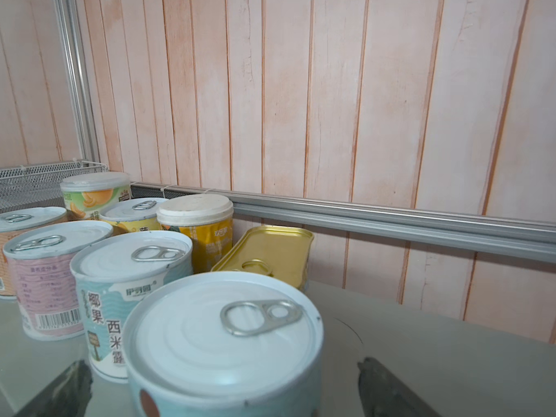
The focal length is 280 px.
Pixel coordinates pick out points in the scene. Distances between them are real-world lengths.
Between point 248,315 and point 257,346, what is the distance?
0.64 inches

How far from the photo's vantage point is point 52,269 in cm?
15.4

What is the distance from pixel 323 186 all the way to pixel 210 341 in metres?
0.361

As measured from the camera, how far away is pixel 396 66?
370 mm

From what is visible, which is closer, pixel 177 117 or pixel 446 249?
pixel 446 249

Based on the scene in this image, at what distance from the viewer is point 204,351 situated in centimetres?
8.7

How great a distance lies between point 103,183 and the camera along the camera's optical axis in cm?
26.4

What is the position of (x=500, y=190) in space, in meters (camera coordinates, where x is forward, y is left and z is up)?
(0.354, -0.233, 0.017)

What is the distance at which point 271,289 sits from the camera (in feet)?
0.400

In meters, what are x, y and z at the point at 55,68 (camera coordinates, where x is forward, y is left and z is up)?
(0.553, 0.515, 0.307)

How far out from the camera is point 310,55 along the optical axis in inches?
15.99

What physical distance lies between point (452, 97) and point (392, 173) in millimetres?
95

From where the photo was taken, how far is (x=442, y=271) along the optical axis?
1.285ft

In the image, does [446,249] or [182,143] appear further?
[182,143]

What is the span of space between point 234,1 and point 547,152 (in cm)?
42.5

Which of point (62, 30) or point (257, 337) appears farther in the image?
point (62, 30)

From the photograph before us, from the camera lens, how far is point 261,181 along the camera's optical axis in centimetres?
47.6
